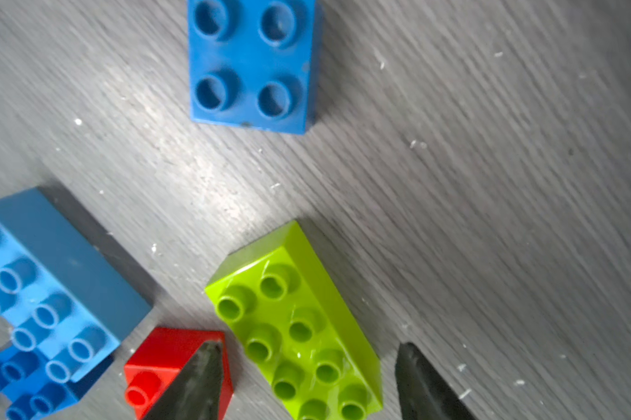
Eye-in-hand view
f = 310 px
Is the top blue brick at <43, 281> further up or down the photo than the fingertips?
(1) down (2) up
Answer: 2
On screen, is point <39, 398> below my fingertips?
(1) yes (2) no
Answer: 1
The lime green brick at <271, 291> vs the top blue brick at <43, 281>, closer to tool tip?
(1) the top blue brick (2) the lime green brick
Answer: 2
